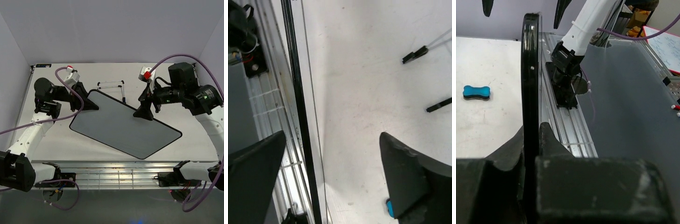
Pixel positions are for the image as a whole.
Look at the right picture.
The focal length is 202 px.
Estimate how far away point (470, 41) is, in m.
0.729
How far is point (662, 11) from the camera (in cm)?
215.4
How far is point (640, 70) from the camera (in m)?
0.855
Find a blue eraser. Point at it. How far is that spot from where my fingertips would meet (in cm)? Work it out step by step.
Where the fingertips would meet: at (537, 125), depth ≈ 14.9 cm
Blue eraser: at (477, 92), depth ≈ 56.4 cm
Forward = object depth − fingertip depth = 56.4 − 14.9 = 41.5 cm
Right of the fingertips ≈ -18.5 cm
Down from the fingertips ≈ -4.6 cm
Total distance = √(forward² + right² + down²) = √(41.5² + (-18.5)² + (-4.6)²) = 45.7 cm
